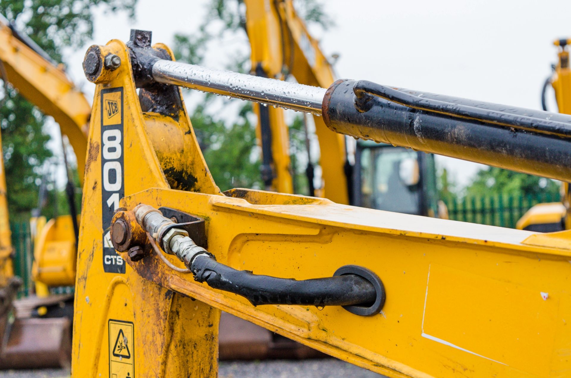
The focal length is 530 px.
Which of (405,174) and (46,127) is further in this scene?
(46,127)

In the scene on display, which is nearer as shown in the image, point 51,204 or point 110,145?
point 110,145

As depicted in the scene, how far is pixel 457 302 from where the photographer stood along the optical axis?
111cm

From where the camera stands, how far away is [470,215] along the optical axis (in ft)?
38.9

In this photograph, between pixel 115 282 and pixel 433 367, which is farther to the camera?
pixel 115 282

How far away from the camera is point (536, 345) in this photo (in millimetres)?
1002

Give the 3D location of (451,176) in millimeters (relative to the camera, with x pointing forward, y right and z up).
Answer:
(18719, 5848, 429)

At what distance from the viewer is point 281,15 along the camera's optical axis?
5668 mm

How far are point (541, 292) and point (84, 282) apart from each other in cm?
140

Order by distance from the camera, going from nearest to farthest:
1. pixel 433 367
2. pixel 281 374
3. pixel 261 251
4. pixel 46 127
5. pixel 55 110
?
pixel 433 367 < pixel 261 251 < pixel 281 374 < pixel 55 110 < pixel 46 127

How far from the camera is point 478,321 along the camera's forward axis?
108cm

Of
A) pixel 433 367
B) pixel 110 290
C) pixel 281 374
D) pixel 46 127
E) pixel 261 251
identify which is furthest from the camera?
pixel 46 127

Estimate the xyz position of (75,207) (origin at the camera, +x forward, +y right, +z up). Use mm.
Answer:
(6504, -2562, -229)

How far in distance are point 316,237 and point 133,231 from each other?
1.82 ft

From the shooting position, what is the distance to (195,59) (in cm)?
1811

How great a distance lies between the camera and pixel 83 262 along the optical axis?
180cm

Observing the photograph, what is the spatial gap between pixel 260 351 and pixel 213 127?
12.3m

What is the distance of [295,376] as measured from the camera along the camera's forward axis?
504 centimetres

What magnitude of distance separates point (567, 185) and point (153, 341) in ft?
14.4

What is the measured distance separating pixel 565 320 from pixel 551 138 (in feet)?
1.11

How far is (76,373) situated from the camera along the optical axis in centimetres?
179

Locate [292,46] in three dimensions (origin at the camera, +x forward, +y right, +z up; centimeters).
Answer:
(582, 8, 156)

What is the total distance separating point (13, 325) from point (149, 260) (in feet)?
17.1
